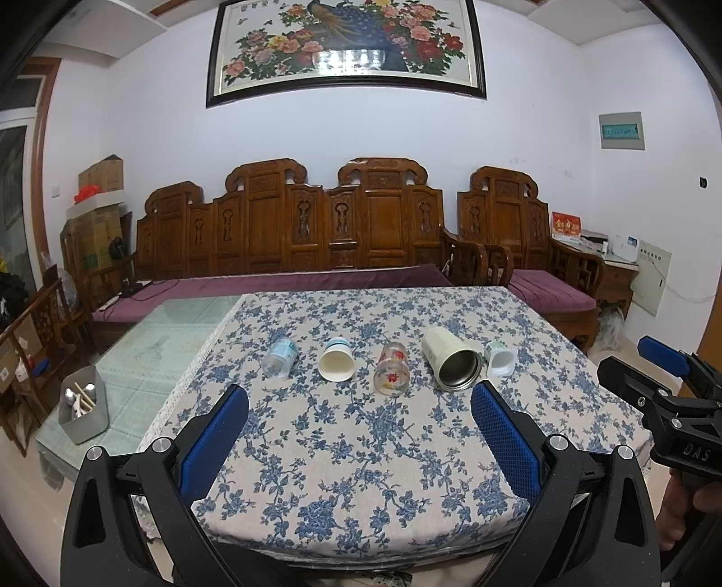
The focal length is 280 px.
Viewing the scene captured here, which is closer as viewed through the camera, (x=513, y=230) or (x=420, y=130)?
(x=420, y=130)

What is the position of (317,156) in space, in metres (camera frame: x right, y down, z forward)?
(-0.258, -0.893, 1.462)

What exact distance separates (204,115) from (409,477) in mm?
2094

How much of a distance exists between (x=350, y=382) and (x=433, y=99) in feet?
5.590

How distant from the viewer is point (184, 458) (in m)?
0.062

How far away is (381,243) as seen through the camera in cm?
156.6

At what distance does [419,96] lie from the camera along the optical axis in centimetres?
131.6

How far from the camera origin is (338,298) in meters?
0.898

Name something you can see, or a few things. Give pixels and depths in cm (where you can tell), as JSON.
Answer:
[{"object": "clear plastic cup", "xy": [281, 358]}, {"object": "cream steel-lined tumbler", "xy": [451, 365]}, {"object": "small white yogurt cup", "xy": [500, 359], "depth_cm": 51.1}, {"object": "glass tabletop", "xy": [172, 343]}, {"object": "flower-printed glass", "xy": [391, 369]}, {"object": "floral tablecloth", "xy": [361, 452], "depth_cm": 37.1}]

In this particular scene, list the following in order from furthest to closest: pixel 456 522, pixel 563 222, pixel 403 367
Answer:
pixel 563 222, pixel 403 367, pixel 456 522

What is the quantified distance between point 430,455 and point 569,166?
7.179ft

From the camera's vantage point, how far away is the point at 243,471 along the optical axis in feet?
1.076

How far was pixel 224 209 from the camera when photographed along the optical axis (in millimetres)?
1506

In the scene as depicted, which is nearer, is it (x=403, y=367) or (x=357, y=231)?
(x=403, y=367)

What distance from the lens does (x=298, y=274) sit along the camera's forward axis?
1.499m

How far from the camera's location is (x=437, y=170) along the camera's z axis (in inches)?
59.17

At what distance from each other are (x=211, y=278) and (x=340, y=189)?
0.943 meters

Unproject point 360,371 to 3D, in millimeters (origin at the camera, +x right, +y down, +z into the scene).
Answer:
(0, 132, 558)
